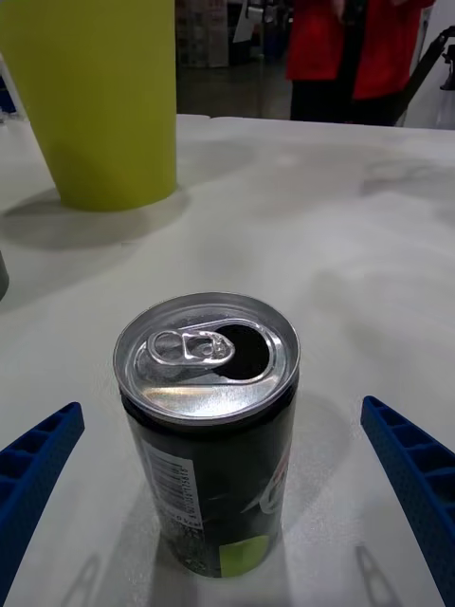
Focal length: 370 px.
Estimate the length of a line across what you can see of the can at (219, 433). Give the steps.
Real span ~ 4.6 cm
Edge pixels: (138, 453), (293, 415)
Span in pixels = sqrt((293 - 138)**2 + (453 - 415)**2) = 160 px
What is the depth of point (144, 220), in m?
0.43
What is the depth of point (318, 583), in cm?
14.5
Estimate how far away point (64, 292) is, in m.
0.32
